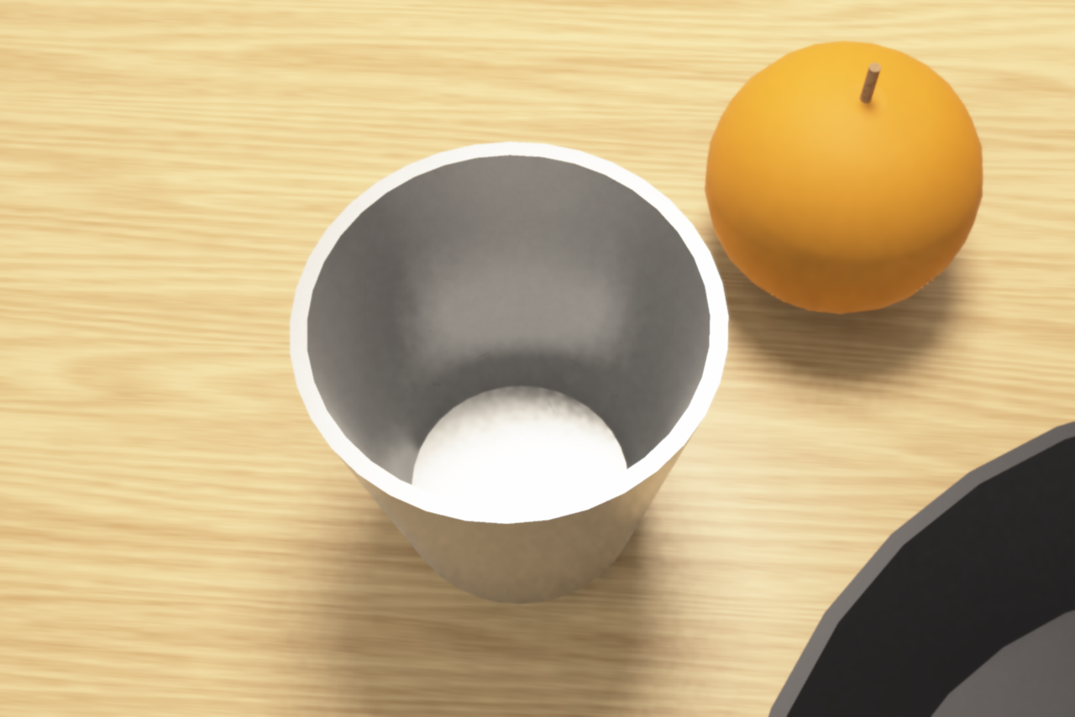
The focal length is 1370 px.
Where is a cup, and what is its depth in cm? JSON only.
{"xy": [511, 358], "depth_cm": 31.4}
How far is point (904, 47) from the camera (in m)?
0.375
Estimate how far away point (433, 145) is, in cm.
36.1
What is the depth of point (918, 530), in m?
0.260
